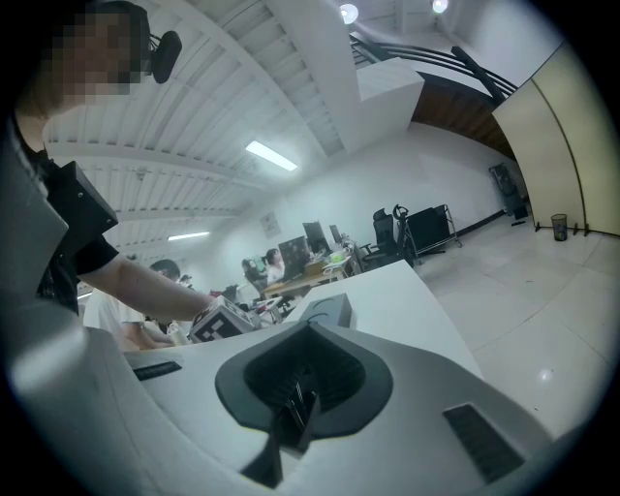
How far from the camera would you say the spot at x=221, y=281 is in feet? Around 17.5 feet
How far from the camera would you say the spot at x=315, y=297 is in feet? Around 2.9 feet
How far from the camera would you say the spot at x=370, y=178 is in feet? Around 10.5 feet
